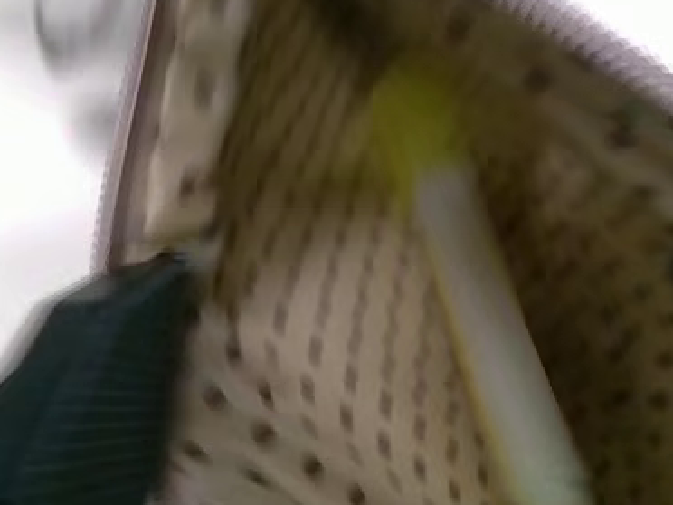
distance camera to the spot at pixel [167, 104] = 9.9 cm
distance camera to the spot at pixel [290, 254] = 11.8 cm
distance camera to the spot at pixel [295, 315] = 11.5 cm
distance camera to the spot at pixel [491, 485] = 12.2 cm
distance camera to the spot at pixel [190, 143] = 9.9 cm
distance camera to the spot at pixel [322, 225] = 12.5 cm
